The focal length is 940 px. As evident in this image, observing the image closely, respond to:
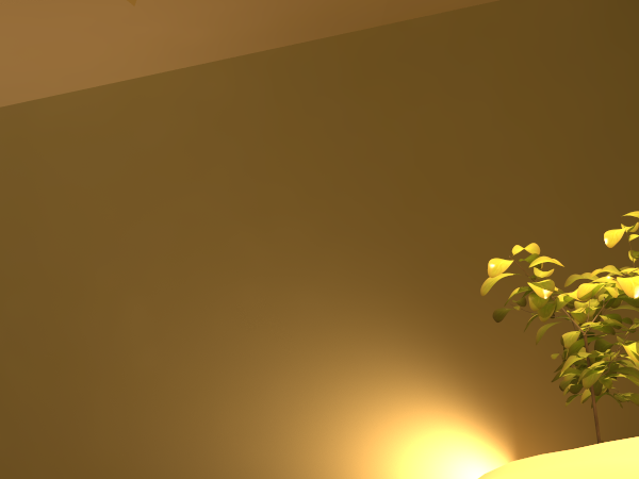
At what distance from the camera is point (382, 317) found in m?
4.74

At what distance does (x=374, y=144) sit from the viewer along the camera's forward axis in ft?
15.9

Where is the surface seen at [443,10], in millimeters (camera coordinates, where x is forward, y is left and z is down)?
(4779, -609, -1134)

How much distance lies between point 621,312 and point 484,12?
1.59 m

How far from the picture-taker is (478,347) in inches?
181

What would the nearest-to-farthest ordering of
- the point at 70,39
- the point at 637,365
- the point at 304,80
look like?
the point at 637,365, the point at 70,39, the point at 304,80

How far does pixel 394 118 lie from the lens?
4.82m

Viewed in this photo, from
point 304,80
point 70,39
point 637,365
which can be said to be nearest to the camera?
point 637,365

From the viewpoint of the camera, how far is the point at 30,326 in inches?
207

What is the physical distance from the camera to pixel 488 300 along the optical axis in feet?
15.1

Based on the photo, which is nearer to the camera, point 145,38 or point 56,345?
point 145,38

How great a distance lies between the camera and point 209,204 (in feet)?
16.5

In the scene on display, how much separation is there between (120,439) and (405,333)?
1661 millimetres

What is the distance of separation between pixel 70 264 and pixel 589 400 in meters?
2.82

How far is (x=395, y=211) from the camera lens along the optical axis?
4.77 meters

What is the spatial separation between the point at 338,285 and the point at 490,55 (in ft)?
4.44

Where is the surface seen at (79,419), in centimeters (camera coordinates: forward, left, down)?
(512, 133, 100)

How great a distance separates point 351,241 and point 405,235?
271 millimetres

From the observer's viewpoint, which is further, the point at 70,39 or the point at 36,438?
the point at 36,438

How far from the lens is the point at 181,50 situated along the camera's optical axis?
4.89m

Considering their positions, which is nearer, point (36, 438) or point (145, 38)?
point (145, 38)

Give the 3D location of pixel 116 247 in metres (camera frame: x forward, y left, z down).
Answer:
(5.17, 1.12, 0.04)

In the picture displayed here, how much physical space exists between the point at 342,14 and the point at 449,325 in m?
1.60
